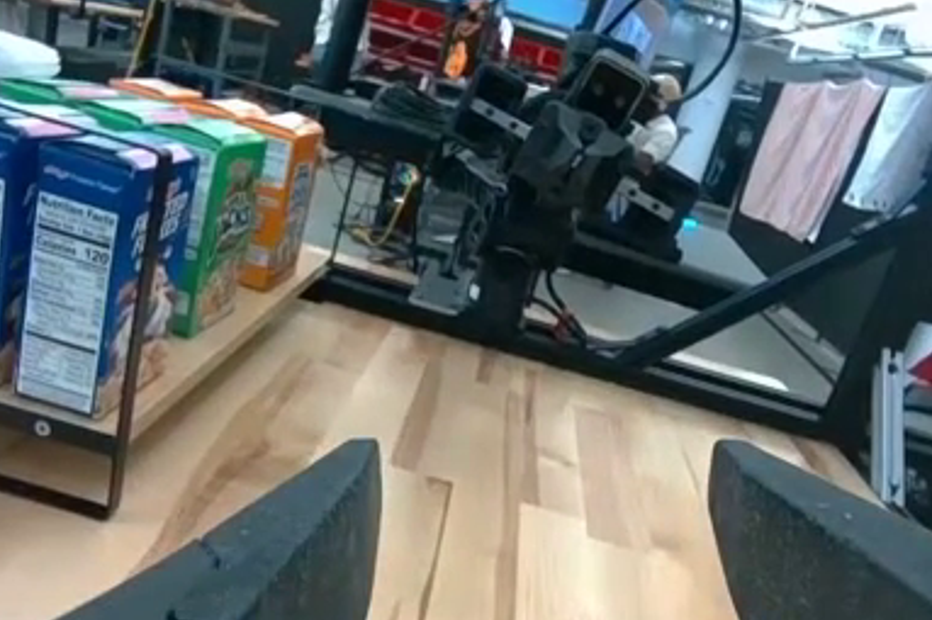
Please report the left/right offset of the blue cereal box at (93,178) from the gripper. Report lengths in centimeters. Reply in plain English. Something like 16.8 centimetres left.
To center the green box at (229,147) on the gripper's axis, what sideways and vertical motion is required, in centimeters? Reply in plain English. Translate 15.5 centimetres left and 0.2 centimetres up.
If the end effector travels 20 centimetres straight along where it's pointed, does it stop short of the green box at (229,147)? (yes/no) yes
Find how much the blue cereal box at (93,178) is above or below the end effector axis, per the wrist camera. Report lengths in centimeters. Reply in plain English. Target offset 0.6 centimetres up.
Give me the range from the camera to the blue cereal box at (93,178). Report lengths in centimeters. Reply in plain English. The depth is 32.1 centimetres.
